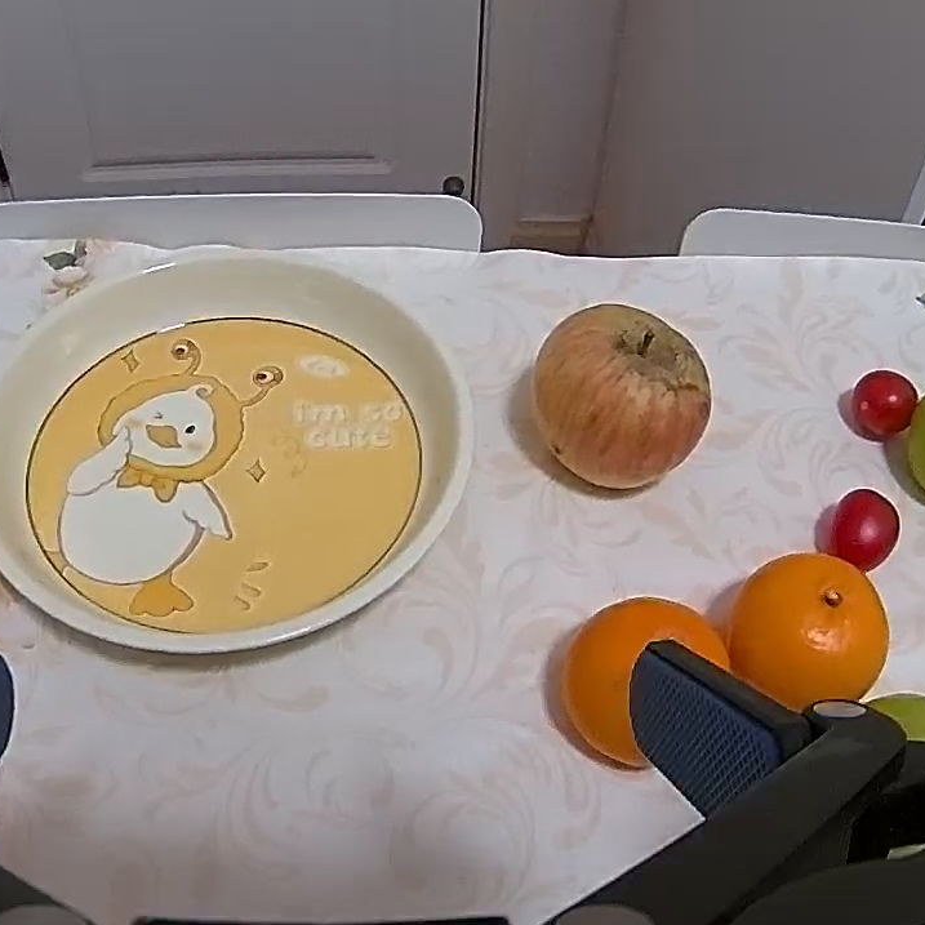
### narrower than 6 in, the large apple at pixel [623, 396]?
yes

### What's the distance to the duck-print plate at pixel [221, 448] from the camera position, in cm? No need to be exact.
40 cm

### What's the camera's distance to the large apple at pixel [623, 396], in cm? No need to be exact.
34 cm

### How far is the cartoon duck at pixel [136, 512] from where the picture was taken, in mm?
380 mm

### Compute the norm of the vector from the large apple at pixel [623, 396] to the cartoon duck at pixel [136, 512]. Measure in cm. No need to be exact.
19 cm

